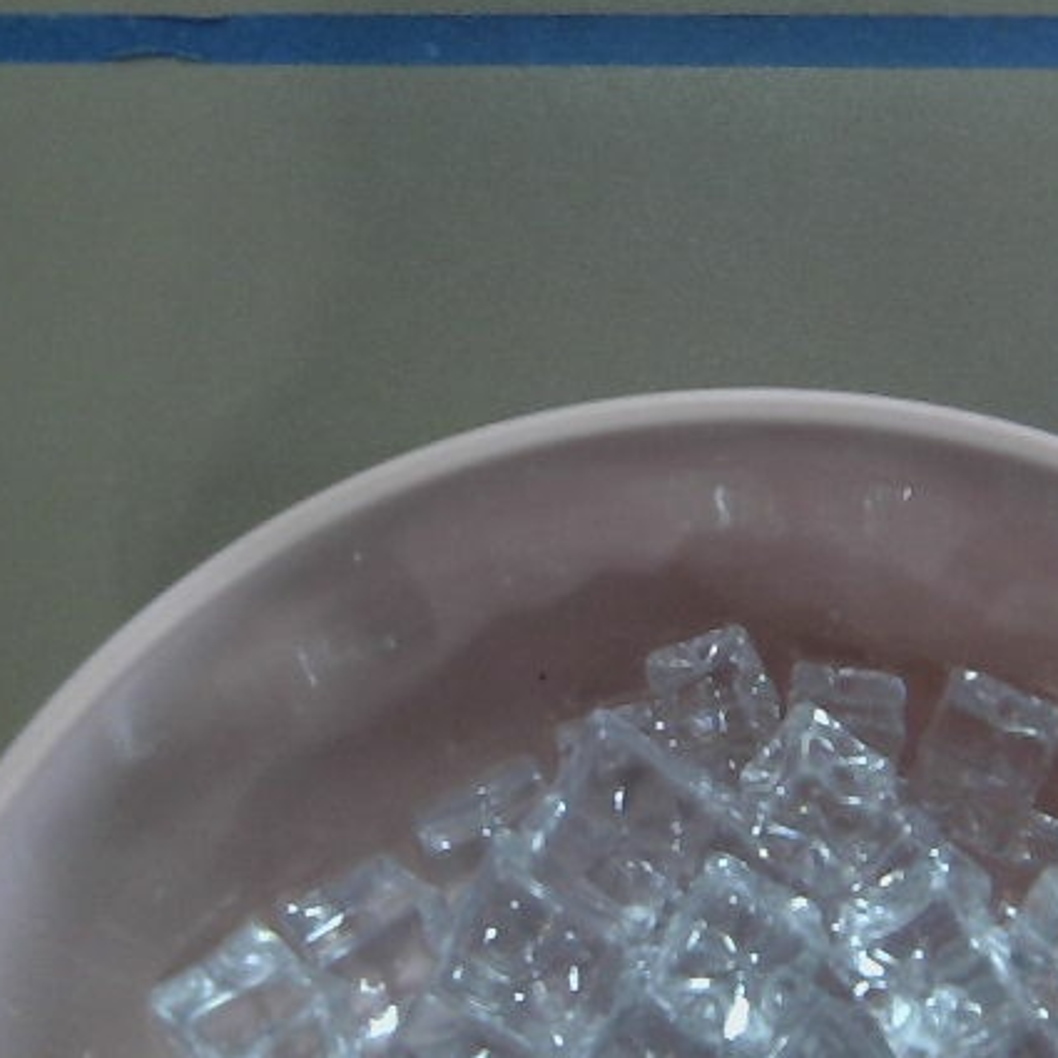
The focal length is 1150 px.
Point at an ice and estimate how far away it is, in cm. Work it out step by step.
Pixel: (862, 698)
Edge pixels: (797, 664), (904, 723)
Span in the image = sqrt((904 - 797)^2 + (723 - 664)^2) = 122 px
True span: about 1.9 cm
Distance from the camera = focal length * true span / span in the image = 1150 * 1.9 / 122 = 17.9 cm
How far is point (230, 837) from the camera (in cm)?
17.3
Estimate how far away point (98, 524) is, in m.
0.223
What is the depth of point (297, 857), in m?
0.187
